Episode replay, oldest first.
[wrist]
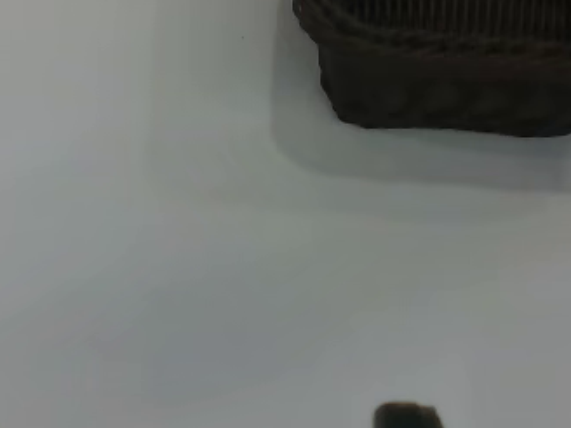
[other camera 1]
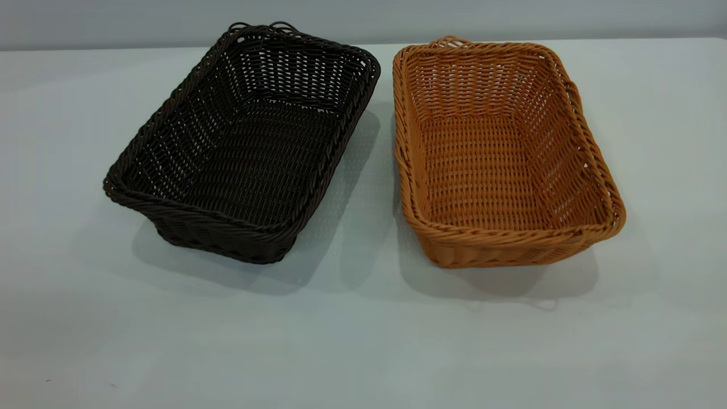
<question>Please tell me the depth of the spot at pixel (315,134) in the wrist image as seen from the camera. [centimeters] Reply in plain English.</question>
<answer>I'd say 55.3 cm.</answer>
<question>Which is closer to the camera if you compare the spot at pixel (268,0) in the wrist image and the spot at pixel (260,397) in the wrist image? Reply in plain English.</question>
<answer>That's the spot at pixel (260,397) in the wrist image.</answer>
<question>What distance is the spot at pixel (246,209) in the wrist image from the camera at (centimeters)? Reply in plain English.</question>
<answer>Approximately 53.2 cm.</answer>
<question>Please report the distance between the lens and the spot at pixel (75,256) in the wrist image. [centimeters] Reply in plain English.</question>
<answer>Around 51.9 cm.</answer>
